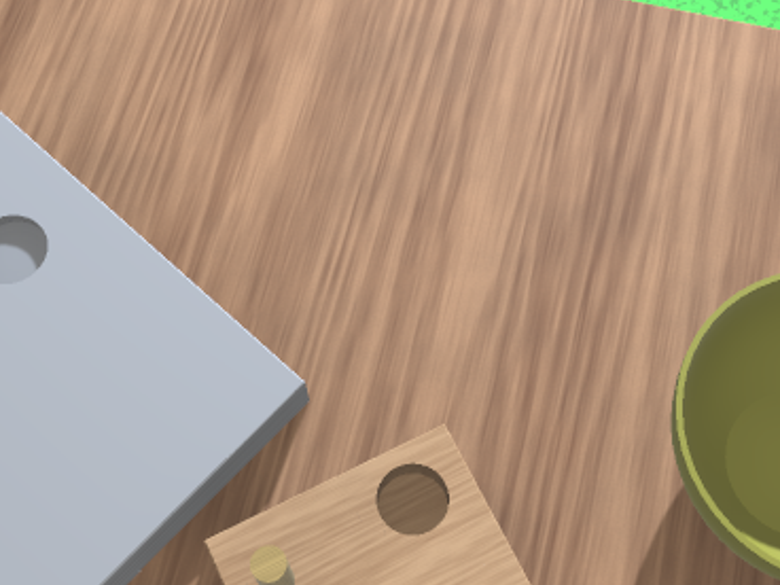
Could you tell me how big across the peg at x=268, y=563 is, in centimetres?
1.0 cm

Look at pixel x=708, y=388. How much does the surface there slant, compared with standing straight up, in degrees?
37°

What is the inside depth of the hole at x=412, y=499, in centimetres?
1.1 cm

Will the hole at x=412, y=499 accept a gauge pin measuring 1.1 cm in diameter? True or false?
True

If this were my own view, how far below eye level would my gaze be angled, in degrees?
66°

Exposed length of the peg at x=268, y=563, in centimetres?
2.4 cm

